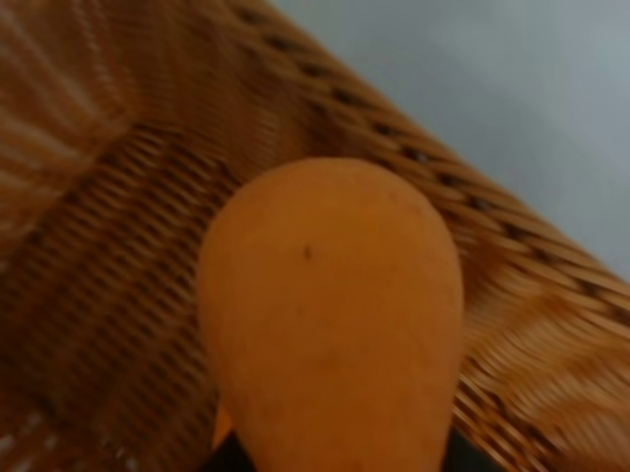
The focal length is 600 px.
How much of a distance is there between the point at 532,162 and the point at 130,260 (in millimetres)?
153

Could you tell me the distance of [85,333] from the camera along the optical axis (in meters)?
0.198

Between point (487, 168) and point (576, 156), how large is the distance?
0.113ft

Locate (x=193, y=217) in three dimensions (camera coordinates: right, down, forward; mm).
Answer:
(-41, -6, 200)

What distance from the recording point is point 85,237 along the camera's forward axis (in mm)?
199

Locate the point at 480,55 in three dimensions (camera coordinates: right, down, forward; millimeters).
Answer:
(63, -70, 233)

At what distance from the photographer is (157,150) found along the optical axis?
200mm

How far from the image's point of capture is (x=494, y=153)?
0.762ft

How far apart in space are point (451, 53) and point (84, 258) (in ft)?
0.505

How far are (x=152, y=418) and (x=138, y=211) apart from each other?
0.223 feet

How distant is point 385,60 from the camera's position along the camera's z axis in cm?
23.2

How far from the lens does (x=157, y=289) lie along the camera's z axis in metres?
0.199

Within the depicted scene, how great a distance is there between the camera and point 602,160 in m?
0.233

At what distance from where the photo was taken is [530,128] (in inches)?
9.16

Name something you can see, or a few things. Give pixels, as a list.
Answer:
- orange (331, 314)
